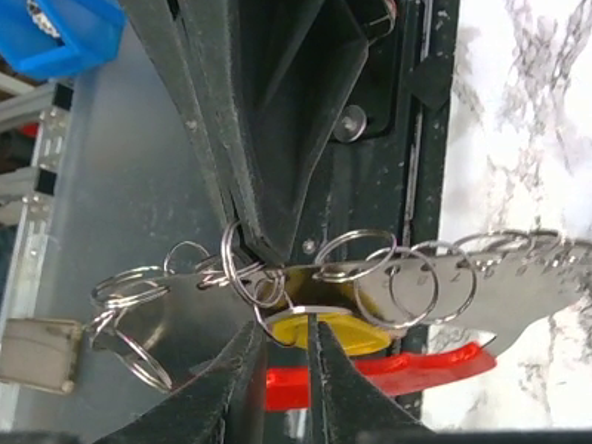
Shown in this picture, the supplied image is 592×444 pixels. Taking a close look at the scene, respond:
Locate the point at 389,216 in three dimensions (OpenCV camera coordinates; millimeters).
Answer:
(69, -3, 423)

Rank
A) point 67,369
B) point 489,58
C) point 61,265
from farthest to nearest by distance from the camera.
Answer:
1. point 61,265
2. point 67,369
3. point 489,58

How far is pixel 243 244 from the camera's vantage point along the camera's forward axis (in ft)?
0.473

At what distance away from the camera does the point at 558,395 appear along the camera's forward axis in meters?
0.319

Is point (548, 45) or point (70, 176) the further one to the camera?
point (70, 176)

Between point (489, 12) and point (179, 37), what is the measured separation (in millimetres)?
331

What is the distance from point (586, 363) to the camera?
314 mm

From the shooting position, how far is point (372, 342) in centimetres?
16.4

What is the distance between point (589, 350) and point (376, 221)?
171mm

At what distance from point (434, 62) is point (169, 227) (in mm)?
299

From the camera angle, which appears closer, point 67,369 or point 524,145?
point 524,145

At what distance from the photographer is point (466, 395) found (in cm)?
35.2

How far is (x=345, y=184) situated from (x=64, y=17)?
416 mm

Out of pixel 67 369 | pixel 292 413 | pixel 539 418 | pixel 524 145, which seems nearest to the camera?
pixel 539 418

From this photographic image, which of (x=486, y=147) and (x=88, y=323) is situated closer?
(x=486, y=147)

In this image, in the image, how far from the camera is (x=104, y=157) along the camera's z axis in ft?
2.287

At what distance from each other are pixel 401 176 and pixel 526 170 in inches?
3.59

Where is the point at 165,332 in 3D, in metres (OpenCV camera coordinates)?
(-0.036, 0.031, 0.161)

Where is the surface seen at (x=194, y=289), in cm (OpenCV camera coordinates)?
(-2.8, 1.9, 15.9)

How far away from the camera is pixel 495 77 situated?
396 mm

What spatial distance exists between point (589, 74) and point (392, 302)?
272 mm

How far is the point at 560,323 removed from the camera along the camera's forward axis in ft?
1.078

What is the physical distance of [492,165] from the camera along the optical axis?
38.1 centimetres
